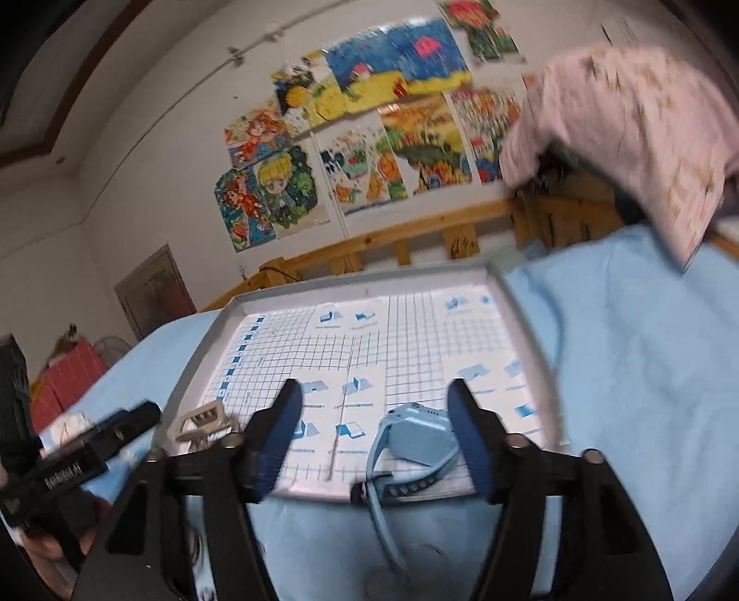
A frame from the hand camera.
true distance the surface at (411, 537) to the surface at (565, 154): 670 millimeters.
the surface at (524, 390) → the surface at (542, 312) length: 100 millimeters.
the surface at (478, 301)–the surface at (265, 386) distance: 239 millimeters.
